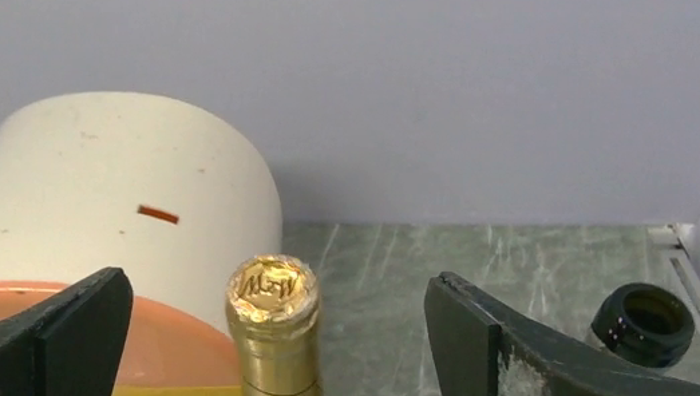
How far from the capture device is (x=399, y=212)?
2.053 feet

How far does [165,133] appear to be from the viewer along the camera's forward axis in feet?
1.152

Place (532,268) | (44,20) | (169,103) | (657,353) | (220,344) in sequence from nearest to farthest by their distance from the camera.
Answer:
(657,353) < (220,344) < (169,103) < (44,20) < (532,268)

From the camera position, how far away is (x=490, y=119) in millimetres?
550

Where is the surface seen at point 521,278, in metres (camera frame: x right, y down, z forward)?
(0.166, 0.080, 0.584)

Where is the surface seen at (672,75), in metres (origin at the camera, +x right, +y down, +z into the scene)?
(0.275, -0.105, 0.523)

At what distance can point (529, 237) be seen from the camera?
24.58 inches

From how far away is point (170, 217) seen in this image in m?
0.303

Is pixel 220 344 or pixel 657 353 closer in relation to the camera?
pixel 657 353

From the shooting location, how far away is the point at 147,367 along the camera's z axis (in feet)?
0.936

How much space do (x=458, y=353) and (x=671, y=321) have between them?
117 mm

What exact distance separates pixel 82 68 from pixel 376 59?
0.261m

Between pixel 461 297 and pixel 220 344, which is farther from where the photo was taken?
pixel 220 344

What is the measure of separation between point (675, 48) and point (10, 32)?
562 millimetres

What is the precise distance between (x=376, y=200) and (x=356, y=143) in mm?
75

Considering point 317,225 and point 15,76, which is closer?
point 15,76

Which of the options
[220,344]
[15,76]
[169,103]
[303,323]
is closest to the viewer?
[303,323]

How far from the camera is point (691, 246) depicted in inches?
25.07

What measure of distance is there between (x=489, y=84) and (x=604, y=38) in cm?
9.6

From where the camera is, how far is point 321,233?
621mm

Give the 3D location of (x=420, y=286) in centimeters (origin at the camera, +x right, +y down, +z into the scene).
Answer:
(6.8, 8.7, 57.3)

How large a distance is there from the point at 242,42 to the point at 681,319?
1.289 ft

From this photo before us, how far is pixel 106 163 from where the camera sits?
0.317 metres
